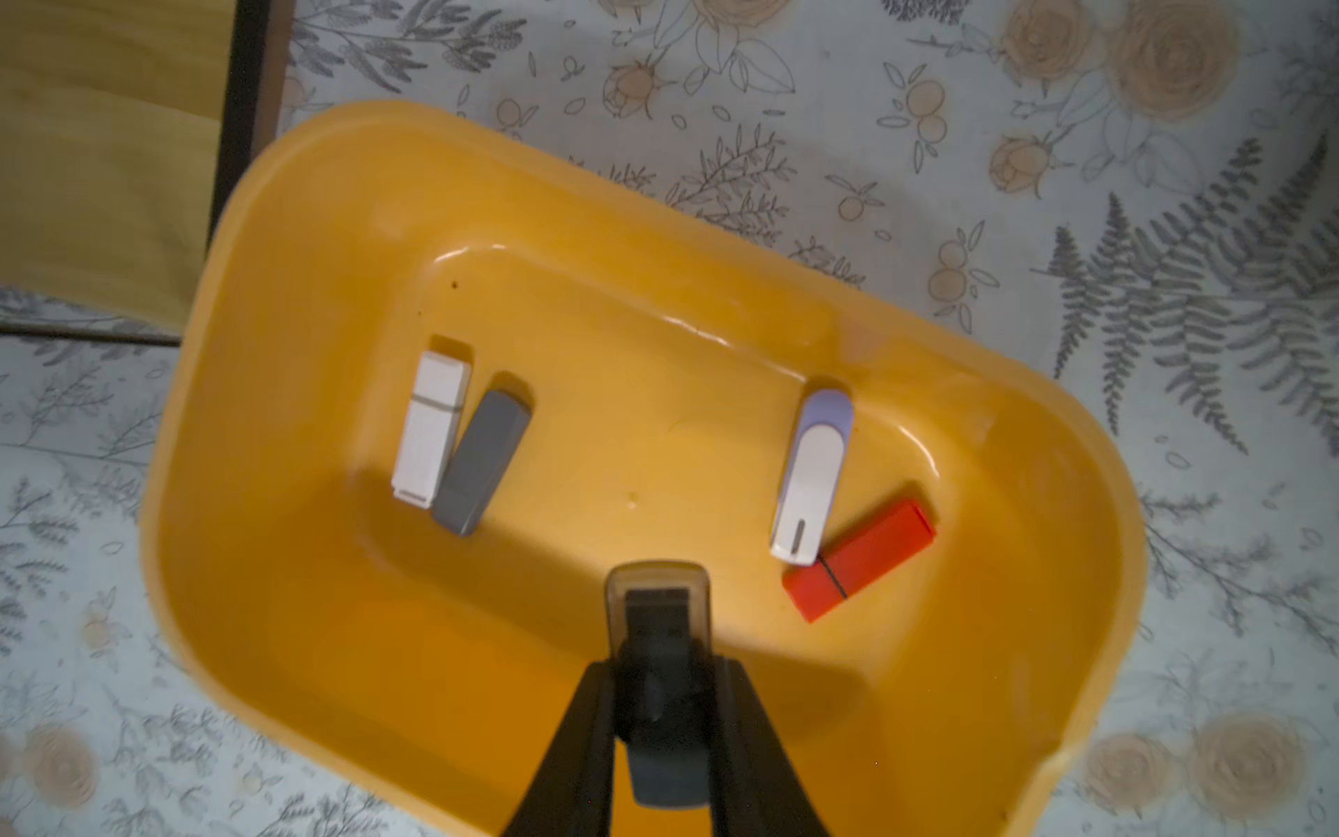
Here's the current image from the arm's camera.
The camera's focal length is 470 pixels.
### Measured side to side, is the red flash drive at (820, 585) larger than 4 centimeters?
No

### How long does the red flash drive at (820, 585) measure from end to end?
Approx. 5.5 centimeters

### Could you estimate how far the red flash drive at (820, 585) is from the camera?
Approx. 17.1 centimeters

